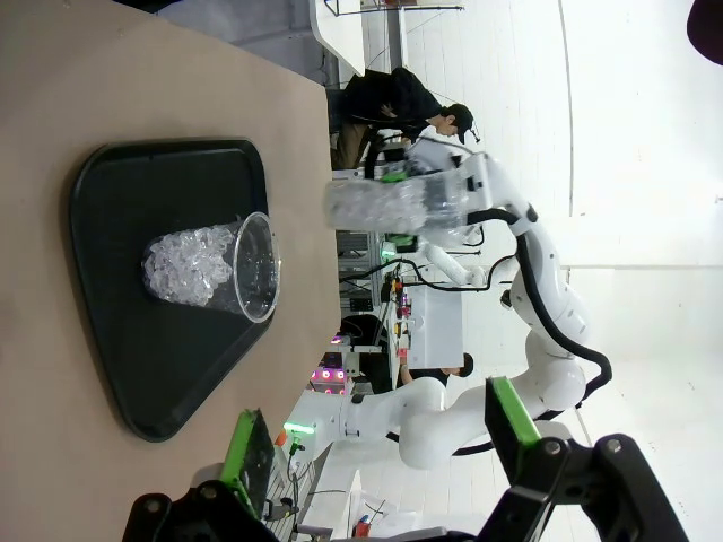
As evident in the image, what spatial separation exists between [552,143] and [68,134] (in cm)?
411.8

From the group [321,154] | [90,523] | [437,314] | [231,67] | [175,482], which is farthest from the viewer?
[437,314]

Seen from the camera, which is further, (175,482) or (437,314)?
(437,314)

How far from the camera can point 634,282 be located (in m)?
3.812

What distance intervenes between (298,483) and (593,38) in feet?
14.426

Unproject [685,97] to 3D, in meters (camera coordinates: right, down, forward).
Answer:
(3.310, -2.074, 3.013)

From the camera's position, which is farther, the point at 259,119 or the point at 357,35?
the point at 357,35

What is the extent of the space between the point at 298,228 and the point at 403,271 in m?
2.498

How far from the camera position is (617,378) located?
3867mm

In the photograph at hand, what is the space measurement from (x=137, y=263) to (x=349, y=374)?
109.37 inches

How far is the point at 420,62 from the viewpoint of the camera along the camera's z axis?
3506mm

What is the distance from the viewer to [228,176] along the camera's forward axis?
466 mm

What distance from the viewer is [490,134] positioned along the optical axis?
3.654 m

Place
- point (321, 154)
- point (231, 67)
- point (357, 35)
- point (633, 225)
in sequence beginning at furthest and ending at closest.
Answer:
point (633, 225), point (357, 35), point (321, 154), point (231, 67)

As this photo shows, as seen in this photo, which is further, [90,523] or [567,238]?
[567,238]

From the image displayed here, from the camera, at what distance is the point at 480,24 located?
128.20 inches

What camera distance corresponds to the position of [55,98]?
0.665ft

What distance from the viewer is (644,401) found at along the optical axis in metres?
3.437

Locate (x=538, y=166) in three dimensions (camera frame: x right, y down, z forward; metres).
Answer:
(1.642, -1.257, 3.667)

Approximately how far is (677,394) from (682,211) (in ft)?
6.452

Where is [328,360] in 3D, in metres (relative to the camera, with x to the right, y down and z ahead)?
(-0.336, 0.513, 3.062)

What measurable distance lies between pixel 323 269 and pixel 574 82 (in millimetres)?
3766

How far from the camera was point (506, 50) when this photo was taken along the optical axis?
10.848 ft
